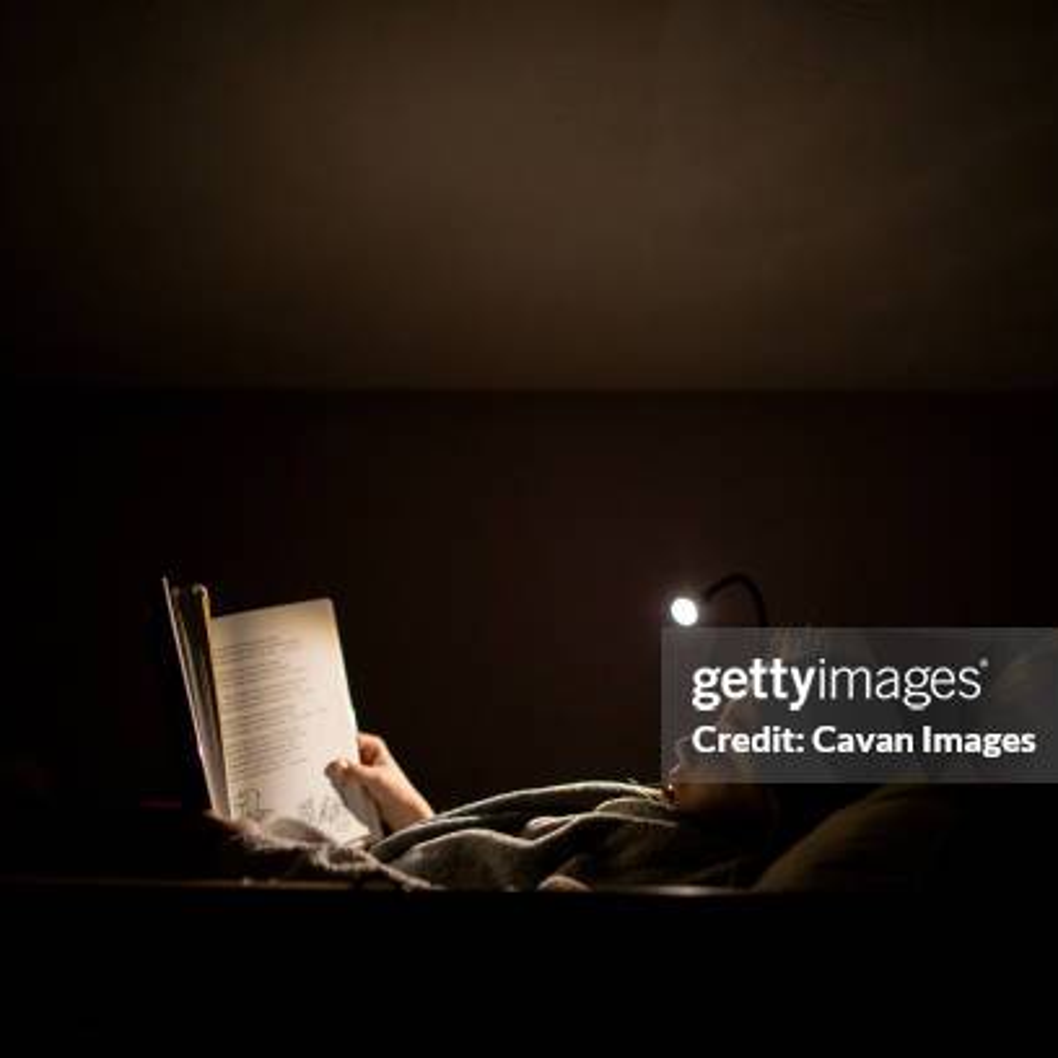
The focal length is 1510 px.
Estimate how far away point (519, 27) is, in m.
1.487
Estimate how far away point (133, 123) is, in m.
1.641
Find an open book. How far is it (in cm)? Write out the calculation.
Pixel: (270, 711)
Edges: (198, 584), (338, 841)
Size in the image = √((338 − 198)² + (841 − 584)²) = 293 px
Physical size ≈ 32.4 cm
Depth = focal length × physical size ÷ size in the image = 1510 × 32.4 ÷ 293 = 167.0 cm
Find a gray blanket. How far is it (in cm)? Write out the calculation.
Pixel: (519, 846)
Edges: (234, 851), (774, 851)
Size in the image = 774 − 234 = 540 px
Physical size ≈ 55.5 cm
Depth = focal length × physical size ÷ size in the image = 1510 × 55.5 ÷ 540 = 155.2 cm
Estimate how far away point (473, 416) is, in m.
2.216
